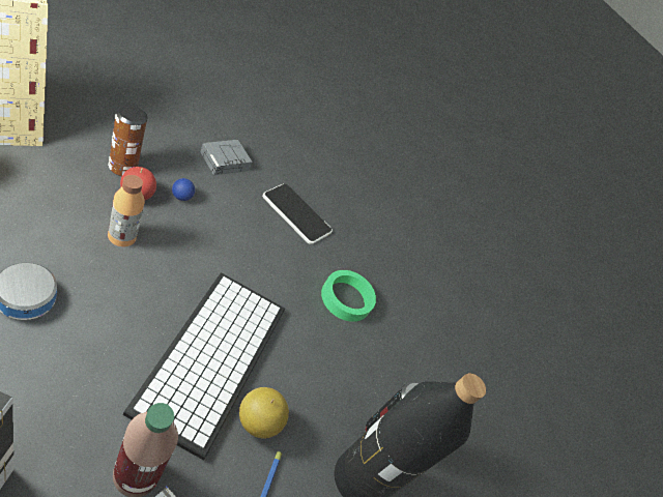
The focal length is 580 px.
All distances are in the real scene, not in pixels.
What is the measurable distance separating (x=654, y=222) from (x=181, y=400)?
59.96 inches

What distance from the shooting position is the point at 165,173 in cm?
112.6

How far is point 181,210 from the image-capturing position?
108.2cm

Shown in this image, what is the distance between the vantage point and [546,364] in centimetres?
120.0

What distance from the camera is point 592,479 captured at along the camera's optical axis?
1.058 metres

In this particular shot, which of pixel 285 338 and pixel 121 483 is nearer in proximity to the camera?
pixel 121 483

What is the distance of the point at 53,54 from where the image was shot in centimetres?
122.0

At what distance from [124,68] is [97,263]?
0.551 metres

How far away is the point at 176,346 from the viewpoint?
88.3cm

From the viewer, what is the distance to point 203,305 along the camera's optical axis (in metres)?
0.951

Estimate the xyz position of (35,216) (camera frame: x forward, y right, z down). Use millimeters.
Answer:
(949, -494, -53)

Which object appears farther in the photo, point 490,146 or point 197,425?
point 490,146

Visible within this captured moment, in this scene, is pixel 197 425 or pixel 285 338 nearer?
pixel 197 425

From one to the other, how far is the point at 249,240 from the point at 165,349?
0.289m

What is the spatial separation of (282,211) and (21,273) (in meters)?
0.503

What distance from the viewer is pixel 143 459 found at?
0.650 m

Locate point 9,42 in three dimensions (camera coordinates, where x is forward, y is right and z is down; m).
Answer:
(0.876, -0.497, -0.318)
